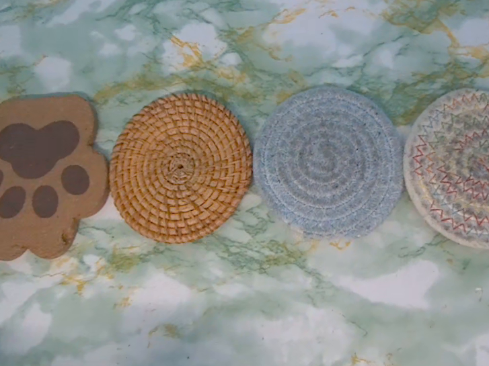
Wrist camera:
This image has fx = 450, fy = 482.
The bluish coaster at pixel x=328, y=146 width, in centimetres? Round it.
roughly 10 centimetres

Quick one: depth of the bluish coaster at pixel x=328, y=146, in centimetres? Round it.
roughly 32 centimetres

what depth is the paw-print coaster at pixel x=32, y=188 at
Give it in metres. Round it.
roughly 0.33 metres

